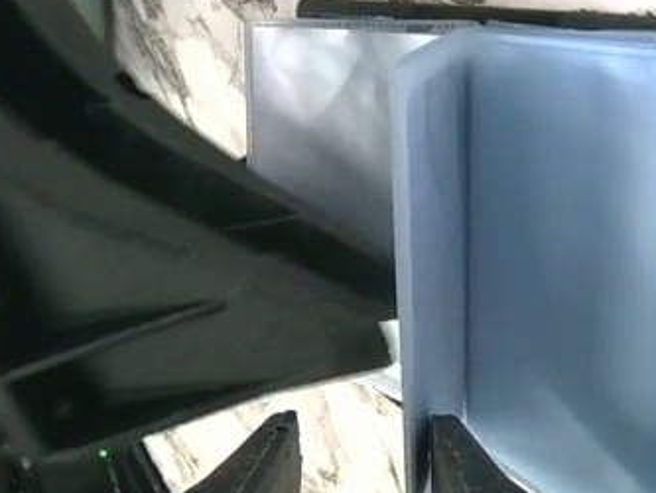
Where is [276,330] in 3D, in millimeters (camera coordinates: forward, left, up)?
(161, 10, -18)

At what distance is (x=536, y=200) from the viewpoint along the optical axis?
0.145 metres

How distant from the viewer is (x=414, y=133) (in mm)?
138

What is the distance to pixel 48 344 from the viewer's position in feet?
0.544

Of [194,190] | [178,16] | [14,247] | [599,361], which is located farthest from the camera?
[178,16]

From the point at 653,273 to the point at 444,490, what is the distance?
0.049 meters

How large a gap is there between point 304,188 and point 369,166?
0.026m

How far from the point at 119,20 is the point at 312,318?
0.264 meters

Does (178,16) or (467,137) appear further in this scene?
(178,16)

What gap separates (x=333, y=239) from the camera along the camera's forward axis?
0.180 metres

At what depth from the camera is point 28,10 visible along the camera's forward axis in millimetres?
176

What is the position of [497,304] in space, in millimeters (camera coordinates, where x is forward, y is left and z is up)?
(161, -36, -12)

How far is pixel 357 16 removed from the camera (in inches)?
8.11

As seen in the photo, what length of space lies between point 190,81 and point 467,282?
18.7 centimetres

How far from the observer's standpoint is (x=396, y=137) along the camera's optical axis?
13.8cm

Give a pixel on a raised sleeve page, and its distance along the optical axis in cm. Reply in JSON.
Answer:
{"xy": [586, 243], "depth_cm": 13.5}

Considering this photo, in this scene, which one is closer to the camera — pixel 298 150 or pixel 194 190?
pixel 194 190

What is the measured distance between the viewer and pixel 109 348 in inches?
6.67
